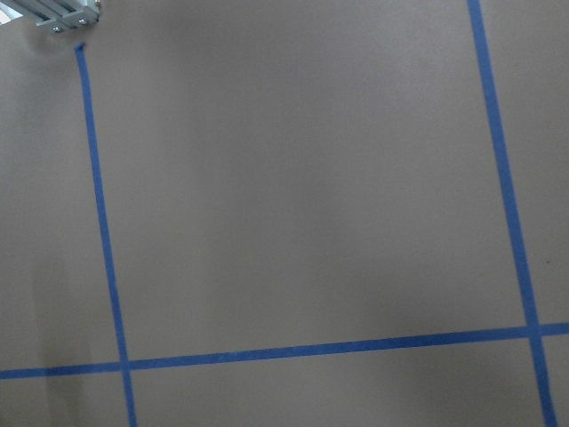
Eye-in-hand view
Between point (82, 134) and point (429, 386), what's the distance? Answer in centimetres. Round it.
~43 cm
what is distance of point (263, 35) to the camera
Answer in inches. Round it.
16 in, roughly.
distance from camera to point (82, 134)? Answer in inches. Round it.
18 in from the camera.
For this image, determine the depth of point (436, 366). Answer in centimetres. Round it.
Maybe 37 cm.
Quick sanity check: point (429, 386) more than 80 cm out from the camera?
Nope.
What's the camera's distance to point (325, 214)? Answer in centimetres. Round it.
Close to 39 cm.
